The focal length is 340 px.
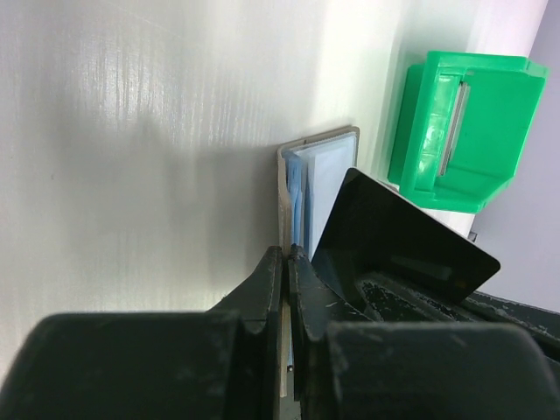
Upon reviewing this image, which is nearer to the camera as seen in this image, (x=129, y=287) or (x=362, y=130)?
(x=129, y=287)

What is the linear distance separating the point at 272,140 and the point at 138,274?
0.097 metres

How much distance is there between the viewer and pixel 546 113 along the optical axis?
63.1 centimetres

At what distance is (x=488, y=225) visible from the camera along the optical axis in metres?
0.730

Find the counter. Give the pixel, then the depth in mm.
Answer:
(132, 131), 130 mm

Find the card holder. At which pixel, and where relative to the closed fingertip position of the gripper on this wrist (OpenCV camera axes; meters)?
[323, 171], offset (0.023, -0.044, 0.064)

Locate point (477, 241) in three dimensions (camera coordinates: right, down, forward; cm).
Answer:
(42.8, 6.9, 75.2)

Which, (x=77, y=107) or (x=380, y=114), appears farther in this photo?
(x=380, y=114)

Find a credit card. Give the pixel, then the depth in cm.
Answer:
[398,237], 12.8 cm

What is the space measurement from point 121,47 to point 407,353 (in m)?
0.131

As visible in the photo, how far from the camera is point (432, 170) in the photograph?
284 mm

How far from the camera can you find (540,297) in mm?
690

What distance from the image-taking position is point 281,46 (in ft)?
0.567

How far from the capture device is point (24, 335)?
0.404ft

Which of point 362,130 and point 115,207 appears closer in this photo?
point 115,207

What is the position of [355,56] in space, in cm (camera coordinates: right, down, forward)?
(4.7, -10.2, 22.4)

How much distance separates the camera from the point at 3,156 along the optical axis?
0.103 meters

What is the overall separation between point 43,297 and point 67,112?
0.067 metres

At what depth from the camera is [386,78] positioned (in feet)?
0.864

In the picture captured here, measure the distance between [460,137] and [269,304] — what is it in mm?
400
